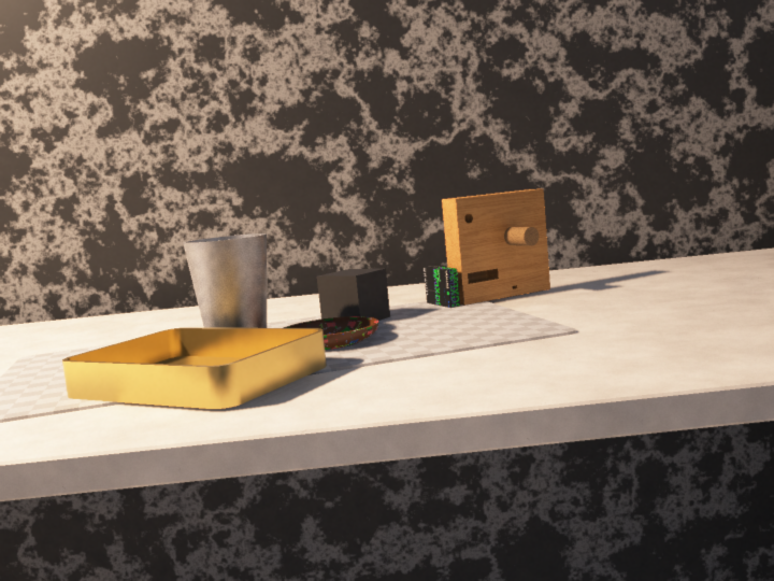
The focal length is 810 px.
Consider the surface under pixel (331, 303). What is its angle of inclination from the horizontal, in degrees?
90

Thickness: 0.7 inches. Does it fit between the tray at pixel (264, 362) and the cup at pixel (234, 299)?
No

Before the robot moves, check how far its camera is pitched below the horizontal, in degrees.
8

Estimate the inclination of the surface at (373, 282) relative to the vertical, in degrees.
0

